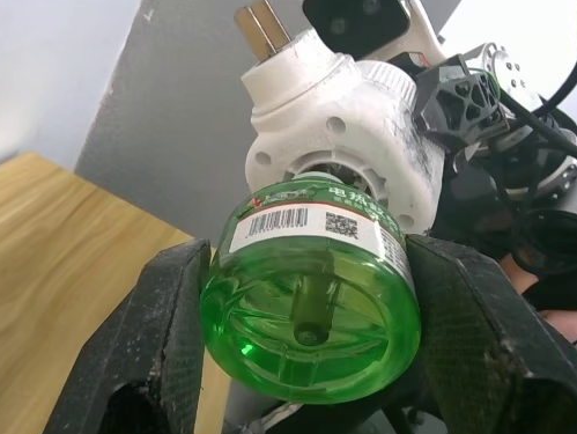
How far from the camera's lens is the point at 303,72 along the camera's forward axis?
0.441 feet

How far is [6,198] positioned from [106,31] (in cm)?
27.7

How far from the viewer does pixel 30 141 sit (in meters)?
0.517

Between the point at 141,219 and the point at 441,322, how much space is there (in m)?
0.469

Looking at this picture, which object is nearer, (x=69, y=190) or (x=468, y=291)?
(x=468, y=291)

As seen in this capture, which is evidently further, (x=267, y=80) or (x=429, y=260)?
(x=267, y=80)

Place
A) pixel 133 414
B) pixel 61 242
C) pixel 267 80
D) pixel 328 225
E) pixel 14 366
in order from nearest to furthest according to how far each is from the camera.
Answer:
1. pixel 133 414
2. pixel 328 225
3. pixel 267 80
4. pixel 14 366
5. pixel 61 242

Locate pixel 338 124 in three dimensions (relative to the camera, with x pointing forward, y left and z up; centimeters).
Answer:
(13.2, -1.4, 2.6)

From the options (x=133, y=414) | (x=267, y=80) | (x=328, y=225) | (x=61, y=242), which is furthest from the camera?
(x=61, y=242)

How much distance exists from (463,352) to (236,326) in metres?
0.043

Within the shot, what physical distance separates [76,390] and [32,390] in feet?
0.990

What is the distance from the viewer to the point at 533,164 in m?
0.257

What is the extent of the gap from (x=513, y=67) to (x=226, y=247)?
23.5cm

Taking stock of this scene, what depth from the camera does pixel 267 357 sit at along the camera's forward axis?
9.7 centimetres

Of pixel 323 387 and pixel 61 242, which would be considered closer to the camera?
pixel 323 387

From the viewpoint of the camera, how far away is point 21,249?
39.6 centimetres

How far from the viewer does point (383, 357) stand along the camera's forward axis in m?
0.092

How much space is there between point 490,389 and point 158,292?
2.03 inches

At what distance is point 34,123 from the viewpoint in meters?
0.504

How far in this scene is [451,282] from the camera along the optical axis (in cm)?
7.7

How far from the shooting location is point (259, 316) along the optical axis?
9.2 cm

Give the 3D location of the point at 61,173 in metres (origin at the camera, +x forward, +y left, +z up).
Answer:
(0.510, 0.258, 0.050)

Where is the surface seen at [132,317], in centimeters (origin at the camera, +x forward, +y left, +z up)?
(6.8, 2.4, -1.5)
